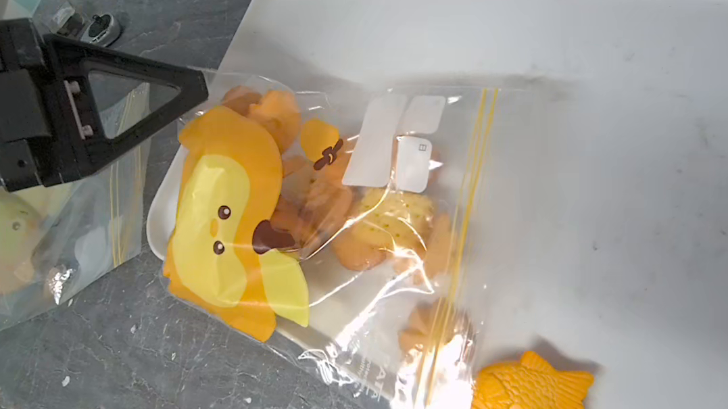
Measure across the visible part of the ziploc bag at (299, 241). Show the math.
Physical span ≈ 19.5 cm
Endpoints: (173, 227), (518, 267)
Apparent span = √((518 − 173)² + (267 − 227)²) = 347 px
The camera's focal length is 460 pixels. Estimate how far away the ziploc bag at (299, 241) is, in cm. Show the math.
Distance = focal length × physical span / apparent span = 460 × 19.5 / 347 = 25.9 cm
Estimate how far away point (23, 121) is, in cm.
20.1
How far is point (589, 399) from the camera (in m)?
0.224
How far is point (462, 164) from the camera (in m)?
0.286
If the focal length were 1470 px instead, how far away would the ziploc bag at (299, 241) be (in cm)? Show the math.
Distance = focal length × physical span / apparent span = 1470 × 19.5 / 347 = 82.6 cm
